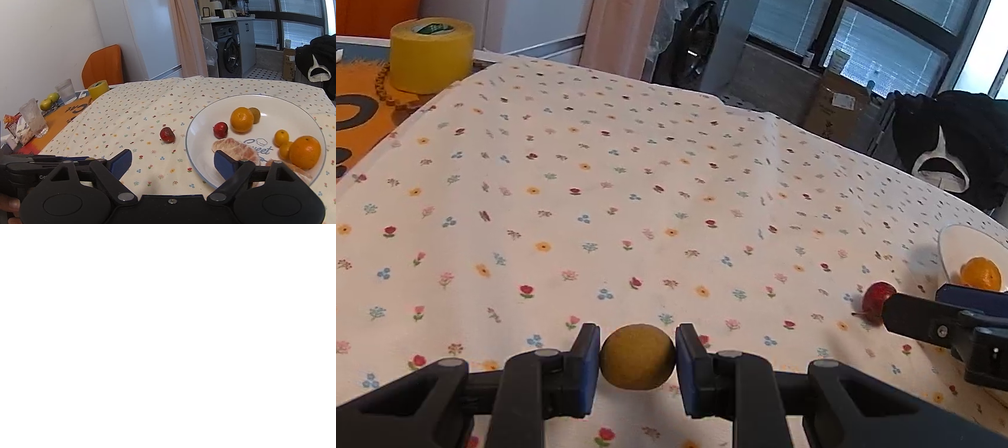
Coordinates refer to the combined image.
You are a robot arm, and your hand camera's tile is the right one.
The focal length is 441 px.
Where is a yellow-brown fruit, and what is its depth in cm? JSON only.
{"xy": [637, 357], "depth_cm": 13.2}
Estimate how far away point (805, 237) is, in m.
0.302
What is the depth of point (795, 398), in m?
0.095
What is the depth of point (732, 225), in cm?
28.1
